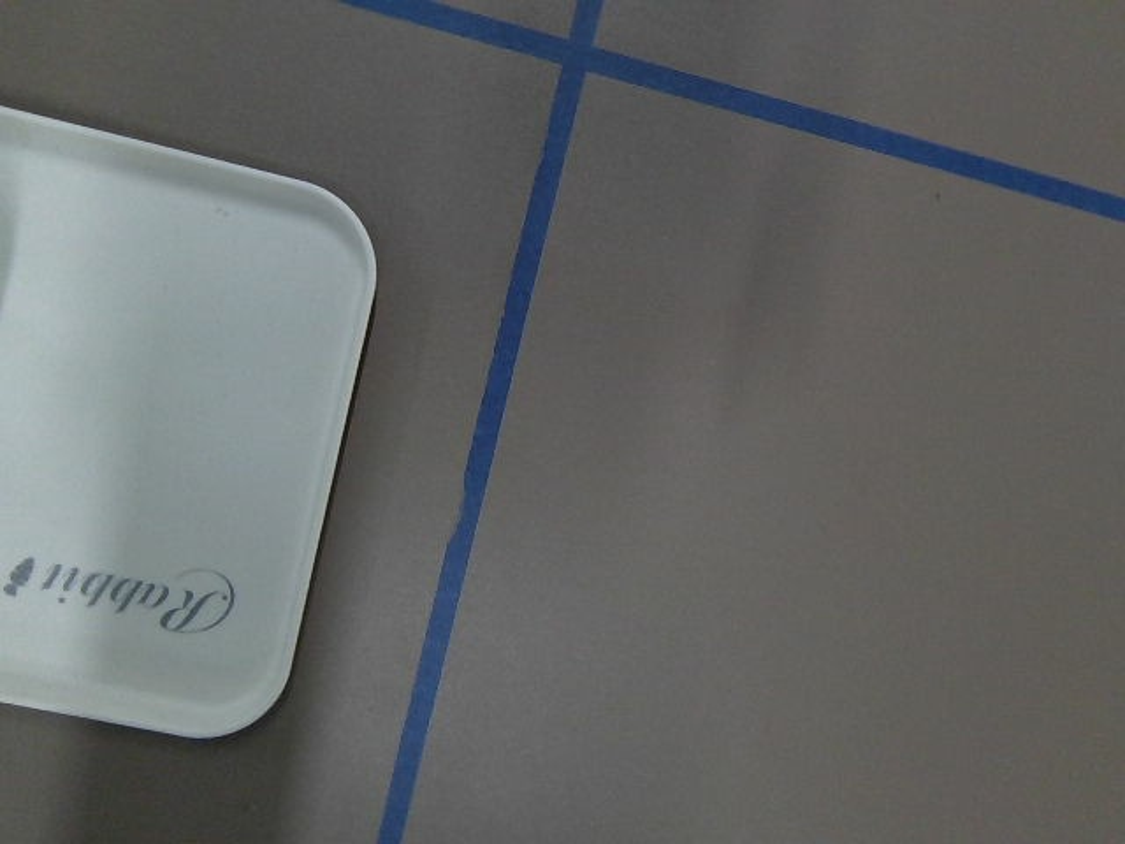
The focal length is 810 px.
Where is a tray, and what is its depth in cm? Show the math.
Position in the image: (160, 405)
Opposite edges: (91, 717), (196, 156)
Span in pixels = sqrt((196 - 91)**2 + (717 - 156)**2) = 571 px
True span ~ 23.0 cm
Distance from the camera = focal length * true span / span in pixels = 810 * 23.0 / 571 = 32.6 cm
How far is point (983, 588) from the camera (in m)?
0.364
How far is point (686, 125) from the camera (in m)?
0.338
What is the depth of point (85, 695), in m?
0.328
